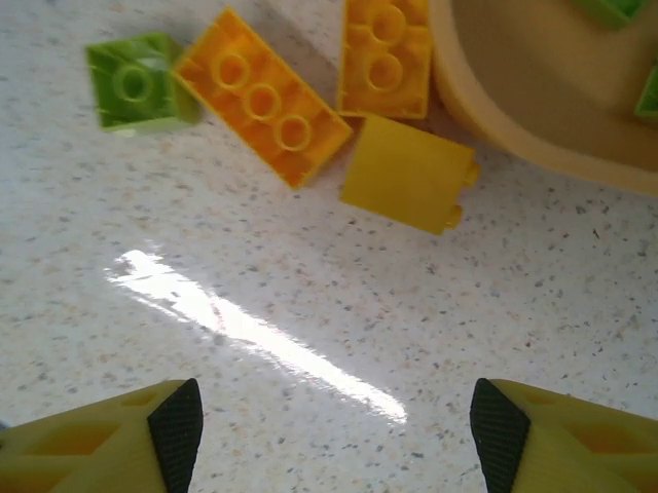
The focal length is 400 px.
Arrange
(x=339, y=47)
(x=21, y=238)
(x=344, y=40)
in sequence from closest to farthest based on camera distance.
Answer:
1. (x=344, y=40)
2. (x=339, y=47)
3. (x=21, y=238)

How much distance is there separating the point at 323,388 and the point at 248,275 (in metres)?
0.063

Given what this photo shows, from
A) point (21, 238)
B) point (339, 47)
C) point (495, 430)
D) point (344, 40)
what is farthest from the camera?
point (21, 238)

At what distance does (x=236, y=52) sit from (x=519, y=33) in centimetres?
10.7

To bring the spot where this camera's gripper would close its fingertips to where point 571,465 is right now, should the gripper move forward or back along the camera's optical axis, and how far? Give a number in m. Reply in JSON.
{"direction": "back", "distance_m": 0.036}

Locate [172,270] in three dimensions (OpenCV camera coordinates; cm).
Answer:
(-7.2, 0.9, 18.2)

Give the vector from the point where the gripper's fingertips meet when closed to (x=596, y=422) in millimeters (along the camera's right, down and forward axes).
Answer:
(45, -5, -24)

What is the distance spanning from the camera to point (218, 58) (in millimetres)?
147

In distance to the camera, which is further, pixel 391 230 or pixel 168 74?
pixel 391 230

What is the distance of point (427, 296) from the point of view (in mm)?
175

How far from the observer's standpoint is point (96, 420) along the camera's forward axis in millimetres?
70

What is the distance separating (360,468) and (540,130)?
16.9cm

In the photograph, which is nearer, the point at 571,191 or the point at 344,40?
the point at 344,40

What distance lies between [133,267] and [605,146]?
206mm

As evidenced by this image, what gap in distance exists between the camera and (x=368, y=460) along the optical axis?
0.621 feet

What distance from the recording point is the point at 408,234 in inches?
6.76

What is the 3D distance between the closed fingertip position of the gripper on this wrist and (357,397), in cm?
9.8

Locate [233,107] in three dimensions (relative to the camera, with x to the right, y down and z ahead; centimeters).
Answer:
(-3.6, -5.4, 15.0)

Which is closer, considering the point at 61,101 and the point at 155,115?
the point at 155,115

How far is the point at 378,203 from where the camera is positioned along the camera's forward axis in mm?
140

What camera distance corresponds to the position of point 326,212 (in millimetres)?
173

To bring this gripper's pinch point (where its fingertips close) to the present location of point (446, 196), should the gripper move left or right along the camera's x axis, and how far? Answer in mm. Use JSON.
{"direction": "right", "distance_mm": 38}

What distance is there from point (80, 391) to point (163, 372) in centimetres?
4.5

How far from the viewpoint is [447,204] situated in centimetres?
13.8

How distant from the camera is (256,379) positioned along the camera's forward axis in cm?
18.7

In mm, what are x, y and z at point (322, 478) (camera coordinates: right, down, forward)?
(-4, 110, 193)

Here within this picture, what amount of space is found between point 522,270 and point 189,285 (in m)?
0.146
